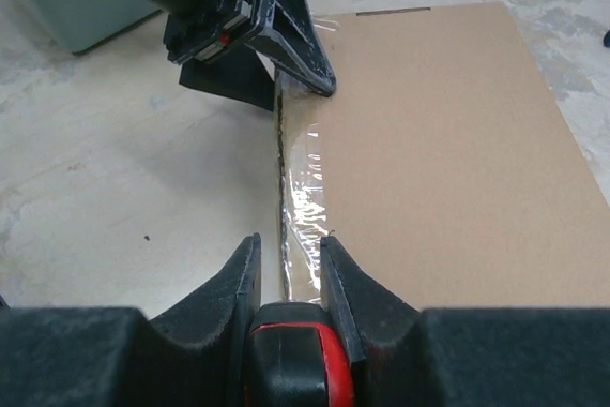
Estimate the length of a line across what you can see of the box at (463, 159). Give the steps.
True size ≈ 18.3 cm
Opposite edges: (281, 165), (583, 156)
Apparent size = sqrt((583 - 281)^2 + (165 - 156)^2) = 302 px
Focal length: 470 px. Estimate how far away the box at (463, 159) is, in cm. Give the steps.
Depth = focal length * true size / apparent size = 470 * 18.3 / 302 = 28.5 cm
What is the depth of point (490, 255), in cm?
24.3
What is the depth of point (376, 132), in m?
0.297
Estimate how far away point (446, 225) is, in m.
0.254
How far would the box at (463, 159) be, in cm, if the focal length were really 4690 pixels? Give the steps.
Depth = focal length * true size / apparent size = 4690 * 18.3 / 302 = 284.2 cm
